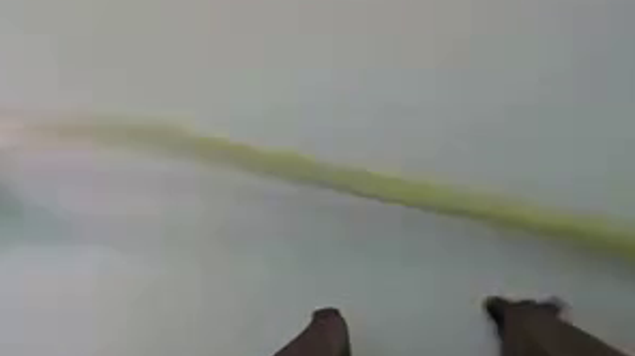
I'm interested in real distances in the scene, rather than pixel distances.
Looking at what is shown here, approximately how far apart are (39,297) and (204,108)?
2.05 inches

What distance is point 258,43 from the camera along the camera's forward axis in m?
0.162

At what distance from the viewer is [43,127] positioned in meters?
0.175

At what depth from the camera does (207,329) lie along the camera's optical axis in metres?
0.124

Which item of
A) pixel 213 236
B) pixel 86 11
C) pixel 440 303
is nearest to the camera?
pixel 440 303

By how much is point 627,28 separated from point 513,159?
0.033m

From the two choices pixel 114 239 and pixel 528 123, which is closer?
pixel 528 123

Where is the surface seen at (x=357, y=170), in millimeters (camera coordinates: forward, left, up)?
(130, -8, 1)

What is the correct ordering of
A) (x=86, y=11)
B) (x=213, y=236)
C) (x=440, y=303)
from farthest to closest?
(x=86, y=11) → (x=213, y=236) → (x=440, y=303)

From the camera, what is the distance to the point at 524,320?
0.100m

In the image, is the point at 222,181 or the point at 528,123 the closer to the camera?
the point at 528,123

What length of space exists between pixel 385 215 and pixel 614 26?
0.180 ft

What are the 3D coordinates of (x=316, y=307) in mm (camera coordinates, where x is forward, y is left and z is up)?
(117, 0, -22)

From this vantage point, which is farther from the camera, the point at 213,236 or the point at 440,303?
the point at 213,236

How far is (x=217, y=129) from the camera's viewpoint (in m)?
0.151

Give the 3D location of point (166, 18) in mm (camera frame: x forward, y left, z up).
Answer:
(181, 38, 40)

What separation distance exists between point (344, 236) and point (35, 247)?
0.236ft

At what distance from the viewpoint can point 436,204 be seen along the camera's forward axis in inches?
4.70

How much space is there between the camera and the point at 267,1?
16.9cm

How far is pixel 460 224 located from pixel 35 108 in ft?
0.387

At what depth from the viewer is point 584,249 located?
0.341 feet

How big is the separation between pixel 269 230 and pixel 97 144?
5.5 centimetres

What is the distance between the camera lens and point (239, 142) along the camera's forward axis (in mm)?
146
